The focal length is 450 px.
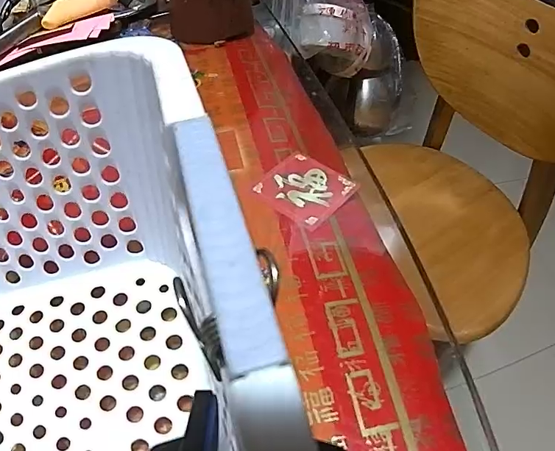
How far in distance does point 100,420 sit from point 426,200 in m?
0.743

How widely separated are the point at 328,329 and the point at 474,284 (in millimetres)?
565

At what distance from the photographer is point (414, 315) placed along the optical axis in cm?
22.3

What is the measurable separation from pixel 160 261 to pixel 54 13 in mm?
385

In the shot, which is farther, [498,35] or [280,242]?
[498,35]

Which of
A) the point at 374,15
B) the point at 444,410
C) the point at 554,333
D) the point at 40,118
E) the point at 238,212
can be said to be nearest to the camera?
the point at 238,212

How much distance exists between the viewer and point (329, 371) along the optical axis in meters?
0.203

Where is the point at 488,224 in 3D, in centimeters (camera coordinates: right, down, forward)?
(39.0, -1.3, 77.7)

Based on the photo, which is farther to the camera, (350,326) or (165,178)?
(350,326)

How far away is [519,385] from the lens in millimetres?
949

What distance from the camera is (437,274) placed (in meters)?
0.708

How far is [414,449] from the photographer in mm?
176

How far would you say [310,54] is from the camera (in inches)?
27.82

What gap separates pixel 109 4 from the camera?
46.3cm

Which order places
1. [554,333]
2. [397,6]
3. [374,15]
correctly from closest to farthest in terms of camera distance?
1. [374,15]
2. [397,6]
3. [554,333]

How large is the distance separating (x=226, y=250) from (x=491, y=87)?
77.9cm

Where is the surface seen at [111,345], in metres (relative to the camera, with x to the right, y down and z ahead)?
(-0.078, 0.055, 0.197)

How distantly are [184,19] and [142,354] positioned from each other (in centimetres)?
35.2

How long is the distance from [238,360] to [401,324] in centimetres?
16.9

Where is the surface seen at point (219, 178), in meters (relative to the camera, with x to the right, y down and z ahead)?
(-0.012, -0.010, 0.097)

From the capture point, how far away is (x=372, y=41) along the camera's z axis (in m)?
0.733

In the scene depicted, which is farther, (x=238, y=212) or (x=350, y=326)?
(x=350, y=326)

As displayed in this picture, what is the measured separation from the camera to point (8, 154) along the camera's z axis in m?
0.170
